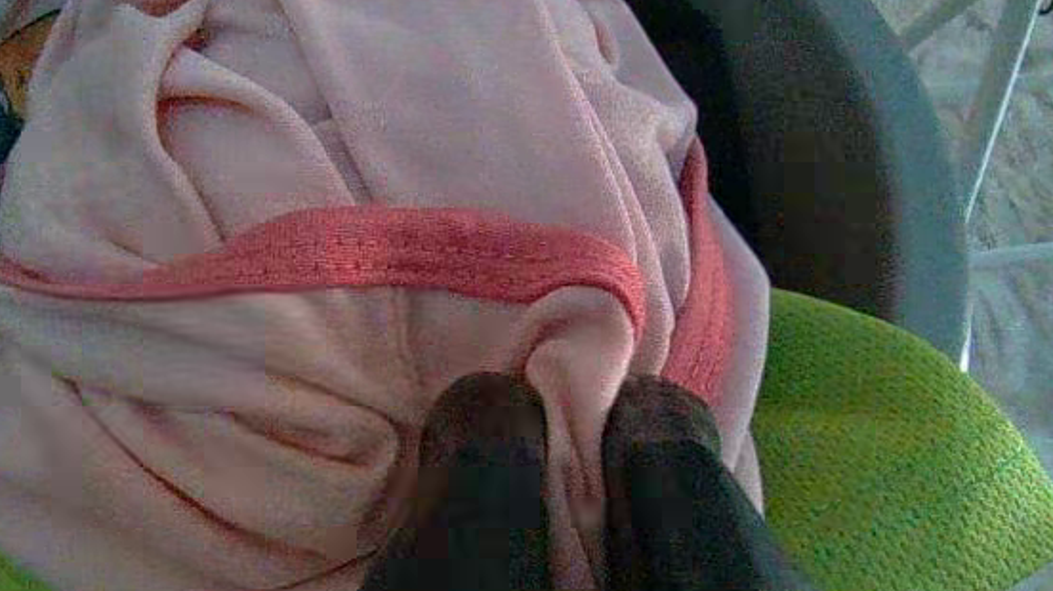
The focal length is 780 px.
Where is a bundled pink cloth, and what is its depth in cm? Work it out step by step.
Location: (346, 180)
Opposite edges: (2, 196), (747, 426)
Size in the image = √((747 − 2)² + (426 − 196)²) = 780 px
Real size ≈ 12.0 cm
Depth = focal length × real size ÷ size in the image = 780 × 12.0 ÷ 780 = 12.0 cm
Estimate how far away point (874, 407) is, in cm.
11.0
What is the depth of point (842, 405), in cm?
11.1
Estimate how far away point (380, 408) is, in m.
0.099
